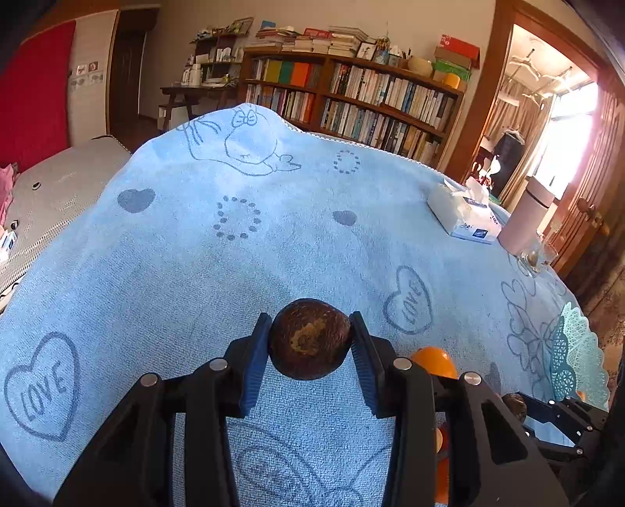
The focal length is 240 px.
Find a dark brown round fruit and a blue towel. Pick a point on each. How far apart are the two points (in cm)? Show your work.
Dark brown round fruit: at (309, 338), depth ≈ 10.3 cm
Blue towel: at (234, 265), depth ≈ 19.2 cm
Gap across the image ≈ 6.9 cm
Depth gap = 19.2 - 10.3 = 8.9 cm
Straight-line distance = √(gap across the image² + depth gap²) = √(6.9² + 8.9²) = 11.3 cm
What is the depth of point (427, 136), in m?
1.07
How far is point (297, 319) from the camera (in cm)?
10.8
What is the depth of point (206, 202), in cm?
21.7
